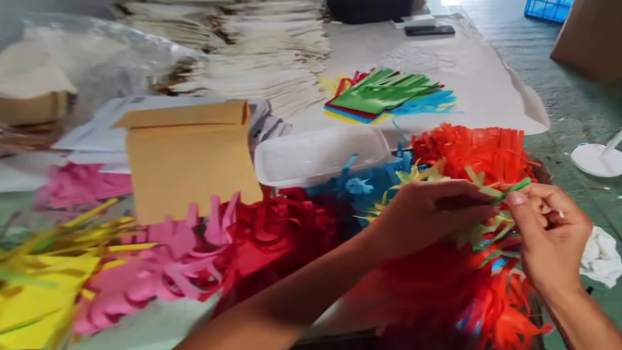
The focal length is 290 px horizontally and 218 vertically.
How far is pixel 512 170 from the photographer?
39.2 centimetres

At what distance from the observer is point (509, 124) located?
18.89 inches

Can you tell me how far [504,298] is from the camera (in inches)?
10.80

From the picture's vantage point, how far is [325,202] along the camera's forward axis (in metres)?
0.46

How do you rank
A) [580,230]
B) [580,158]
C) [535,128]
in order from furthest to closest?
[580,158], [535,128], [580,230]

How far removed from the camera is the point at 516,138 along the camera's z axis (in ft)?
1.45

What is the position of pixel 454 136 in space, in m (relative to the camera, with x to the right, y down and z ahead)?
(0.243, -0.094, 0.477)

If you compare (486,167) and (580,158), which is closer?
(486,167)

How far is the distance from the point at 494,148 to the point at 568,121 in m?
1.59

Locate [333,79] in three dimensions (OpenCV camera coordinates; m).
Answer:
(0.053, -0.306, 0.743)

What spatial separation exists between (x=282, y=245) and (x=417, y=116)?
39.4 centimetres

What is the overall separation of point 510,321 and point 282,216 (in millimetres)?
324

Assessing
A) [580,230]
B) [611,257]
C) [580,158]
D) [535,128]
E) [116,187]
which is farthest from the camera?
[580,158]

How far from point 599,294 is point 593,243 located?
924 mm

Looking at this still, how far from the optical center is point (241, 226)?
43.6 centimetres

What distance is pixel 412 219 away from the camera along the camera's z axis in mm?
247

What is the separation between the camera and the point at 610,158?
1.06 metres

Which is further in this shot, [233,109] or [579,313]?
[233,109]

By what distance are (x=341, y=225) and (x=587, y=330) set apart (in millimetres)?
315

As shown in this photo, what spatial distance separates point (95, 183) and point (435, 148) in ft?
1.87

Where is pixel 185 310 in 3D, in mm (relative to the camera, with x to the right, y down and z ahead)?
(-138, 219, 453)

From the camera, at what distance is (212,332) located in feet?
0.90

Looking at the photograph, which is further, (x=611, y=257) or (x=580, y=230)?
(x=611, y=257)
